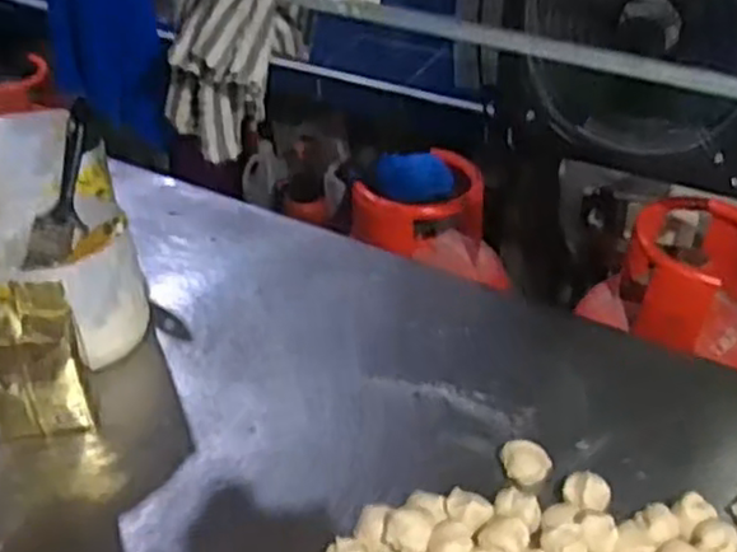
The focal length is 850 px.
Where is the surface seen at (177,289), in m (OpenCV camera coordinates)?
(-0.229, 0.021, 1.070)

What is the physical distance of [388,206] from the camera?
1252 millimetres

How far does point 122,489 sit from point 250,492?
133mm

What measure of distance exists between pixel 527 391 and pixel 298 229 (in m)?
0.409

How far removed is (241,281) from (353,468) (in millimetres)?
344

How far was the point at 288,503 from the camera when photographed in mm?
798

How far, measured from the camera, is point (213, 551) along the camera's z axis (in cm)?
76.6

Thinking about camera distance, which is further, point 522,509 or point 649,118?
point 649,118

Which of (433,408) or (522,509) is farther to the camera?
(433,408)

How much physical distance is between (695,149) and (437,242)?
1.495ft

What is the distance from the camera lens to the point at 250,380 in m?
0.955

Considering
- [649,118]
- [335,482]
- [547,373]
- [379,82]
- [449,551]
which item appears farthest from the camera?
[379,82]

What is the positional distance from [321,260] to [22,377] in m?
0.413

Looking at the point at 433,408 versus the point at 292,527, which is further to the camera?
the point at 433,408

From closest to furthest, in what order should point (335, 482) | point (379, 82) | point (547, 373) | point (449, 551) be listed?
point (449, 551)
point (335, 482)
point (547, 373)
point (379, 82)

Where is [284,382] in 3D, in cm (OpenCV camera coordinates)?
(-9.0, 12.2, 95.5)

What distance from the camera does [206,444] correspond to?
876 millimetres

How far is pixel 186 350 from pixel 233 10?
41.5cm

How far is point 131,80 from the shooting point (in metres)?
0.844

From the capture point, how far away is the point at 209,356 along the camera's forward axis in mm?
985

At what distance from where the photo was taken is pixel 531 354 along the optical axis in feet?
3.199

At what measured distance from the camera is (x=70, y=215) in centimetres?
96.3

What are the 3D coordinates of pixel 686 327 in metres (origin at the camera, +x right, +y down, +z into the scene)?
(0.416, 0.069, 1.071)
